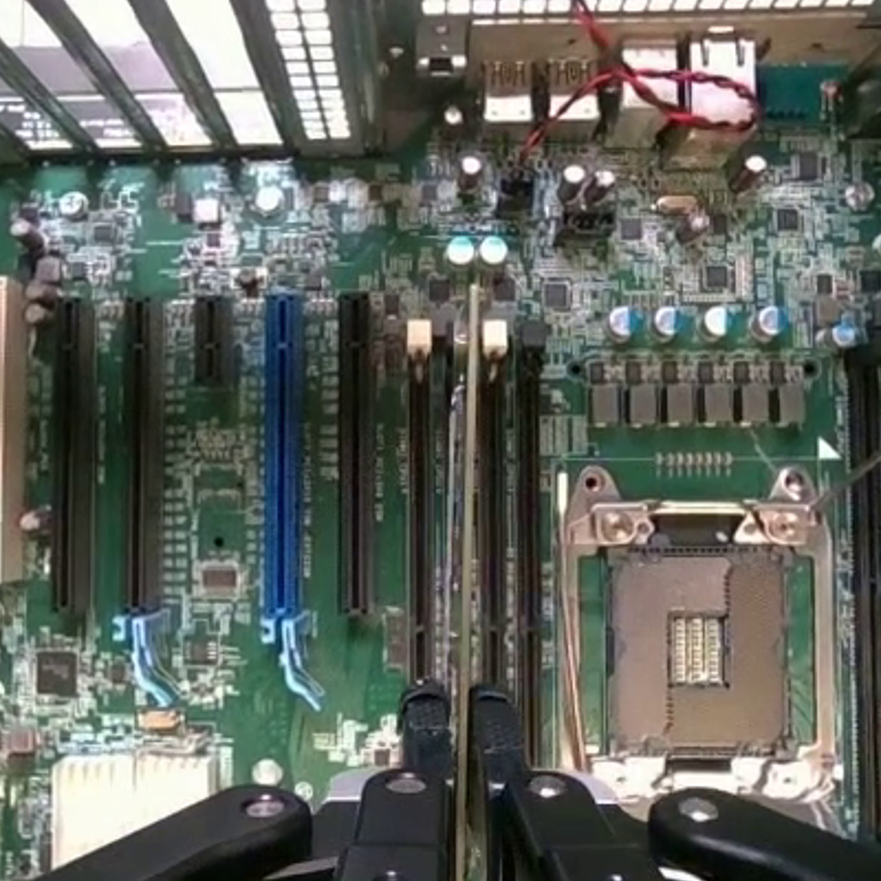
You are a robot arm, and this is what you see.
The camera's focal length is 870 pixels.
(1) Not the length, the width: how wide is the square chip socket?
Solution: 1.9 inches wide.
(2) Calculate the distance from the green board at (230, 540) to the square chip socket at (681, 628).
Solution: 5.1 inches or so.
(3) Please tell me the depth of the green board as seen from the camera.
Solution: Roughly 9.9 inches.
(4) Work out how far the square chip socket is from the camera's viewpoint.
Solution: It's about 9.6 inches away.
